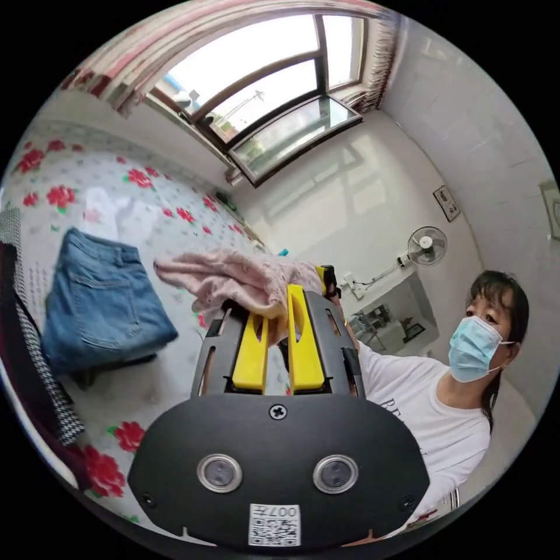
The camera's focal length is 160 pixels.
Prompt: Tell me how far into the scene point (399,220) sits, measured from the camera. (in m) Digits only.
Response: 1.49

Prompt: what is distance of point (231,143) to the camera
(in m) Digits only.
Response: 1.32

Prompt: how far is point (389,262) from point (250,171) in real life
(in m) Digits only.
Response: 1.77

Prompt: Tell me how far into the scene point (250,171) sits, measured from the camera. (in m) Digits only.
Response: 1.39

